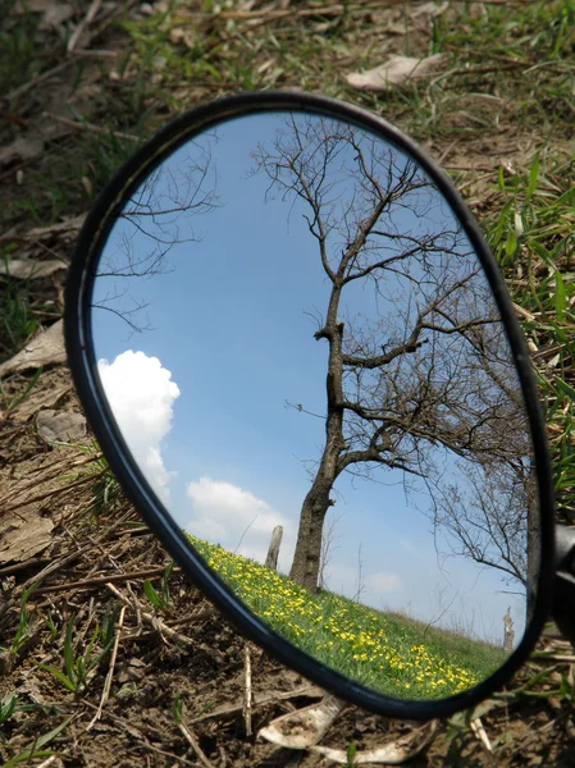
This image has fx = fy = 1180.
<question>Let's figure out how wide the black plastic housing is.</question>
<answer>Approx. 4.8 inches.</answer>
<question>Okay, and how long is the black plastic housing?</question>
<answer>Approx. 7.3 inches.</answer>
